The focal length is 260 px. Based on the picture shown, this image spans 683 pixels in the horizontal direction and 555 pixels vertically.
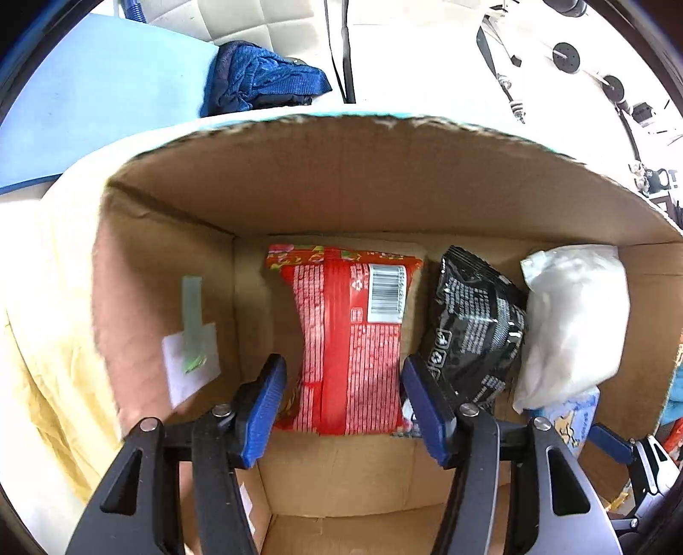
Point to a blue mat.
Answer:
(107, 93)

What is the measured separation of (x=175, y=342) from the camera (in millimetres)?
93

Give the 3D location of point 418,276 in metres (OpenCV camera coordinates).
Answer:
(0.043, -0.008, 0.146)

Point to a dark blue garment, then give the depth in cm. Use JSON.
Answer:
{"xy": [256, 81], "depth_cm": 37.4}

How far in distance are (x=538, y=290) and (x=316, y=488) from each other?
21.5 centimetres

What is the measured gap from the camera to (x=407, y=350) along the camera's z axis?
147mm

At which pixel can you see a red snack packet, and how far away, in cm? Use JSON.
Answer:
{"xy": [346, 342], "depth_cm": 11.6}

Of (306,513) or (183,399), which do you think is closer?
(183,399)

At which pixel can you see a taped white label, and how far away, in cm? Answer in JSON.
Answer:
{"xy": [190, 366], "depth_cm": 10.3}

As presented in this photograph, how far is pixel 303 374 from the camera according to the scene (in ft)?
0.377

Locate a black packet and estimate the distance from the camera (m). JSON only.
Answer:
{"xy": [474, 325], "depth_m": 0.127}

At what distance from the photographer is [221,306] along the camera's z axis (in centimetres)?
13.4

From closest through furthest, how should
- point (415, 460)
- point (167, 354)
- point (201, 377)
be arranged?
point (167, 354), point (201, 377), point (415, 460)

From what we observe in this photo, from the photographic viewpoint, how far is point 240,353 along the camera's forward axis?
0.503ft

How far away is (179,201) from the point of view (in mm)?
77

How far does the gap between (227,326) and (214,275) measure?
0.105 feet

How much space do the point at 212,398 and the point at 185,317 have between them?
0.049m

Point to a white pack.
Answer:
[572, 320]

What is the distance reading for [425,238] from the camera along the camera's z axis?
14.7cm

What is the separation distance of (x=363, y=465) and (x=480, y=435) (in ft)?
0.463

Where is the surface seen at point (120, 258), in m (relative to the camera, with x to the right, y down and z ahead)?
(-0.071, -0.010, 0.060)

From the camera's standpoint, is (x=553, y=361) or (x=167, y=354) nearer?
(x=167, y=354)

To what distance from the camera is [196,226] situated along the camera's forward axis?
105mm
